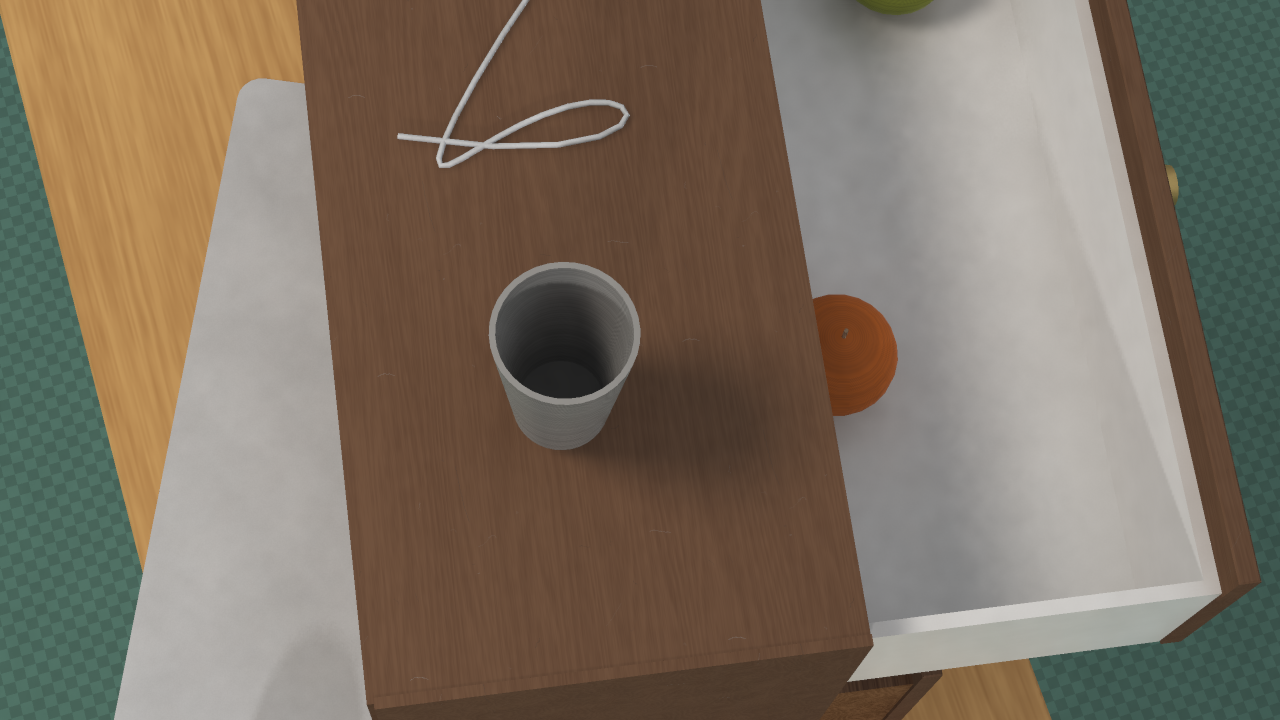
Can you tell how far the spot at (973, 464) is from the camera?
1.31 m
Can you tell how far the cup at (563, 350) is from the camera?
1.14 m
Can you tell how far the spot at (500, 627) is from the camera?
1.11 m
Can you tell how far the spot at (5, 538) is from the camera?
2.36 m
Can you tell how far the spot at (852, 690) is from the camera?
1.30 m
